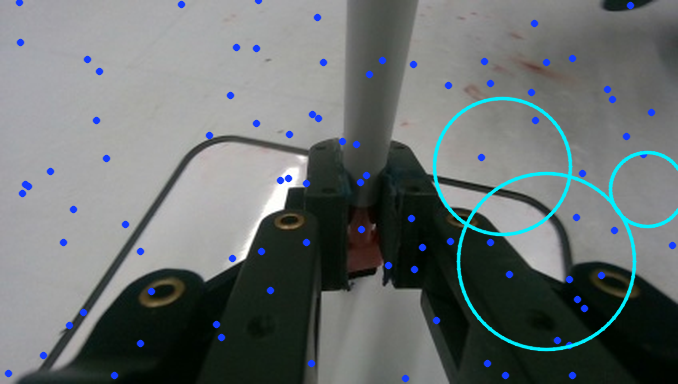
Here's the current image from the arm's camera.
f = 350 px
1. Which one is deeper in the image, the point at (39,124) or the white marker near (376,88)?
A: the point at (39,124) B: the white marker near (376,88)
A
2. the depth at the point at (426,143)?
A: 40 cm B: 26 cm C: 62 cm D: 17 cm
D
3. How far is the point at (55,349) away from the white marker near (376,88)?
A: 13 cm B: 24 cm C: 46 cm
A
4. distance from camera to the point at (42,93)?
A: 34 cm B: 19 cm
B
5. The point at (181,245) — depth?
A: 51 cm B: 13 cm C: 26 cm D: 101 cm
B
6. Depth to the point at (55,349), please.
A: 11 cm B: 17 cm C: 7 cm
A
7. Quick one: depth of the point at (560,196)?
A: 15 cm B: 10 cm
A
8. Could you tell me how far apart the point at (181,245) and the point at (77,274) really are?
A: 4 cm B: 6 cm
A
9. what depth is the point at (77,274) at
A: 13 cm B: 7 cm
A
